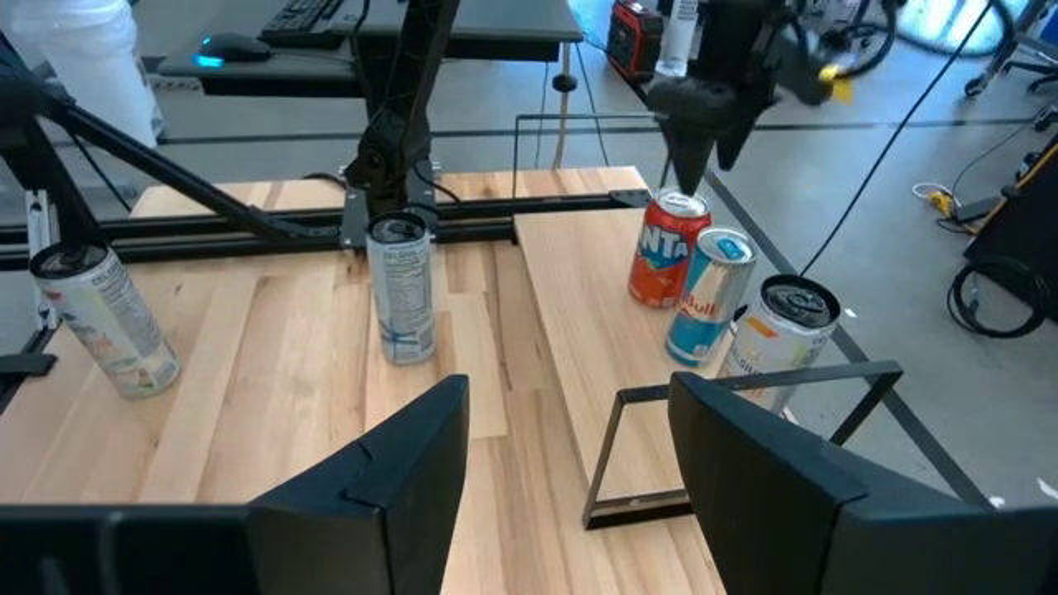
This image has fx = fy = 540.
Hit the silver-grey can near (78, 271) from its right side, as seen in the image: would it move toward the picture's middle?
no
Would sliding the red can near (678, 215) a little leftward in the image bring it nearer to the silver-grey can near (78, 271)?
yes
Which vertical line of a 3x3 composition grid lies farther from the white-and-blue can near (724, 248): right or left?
left
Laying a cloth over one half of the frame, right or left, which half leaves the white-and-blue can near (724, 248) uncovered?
left
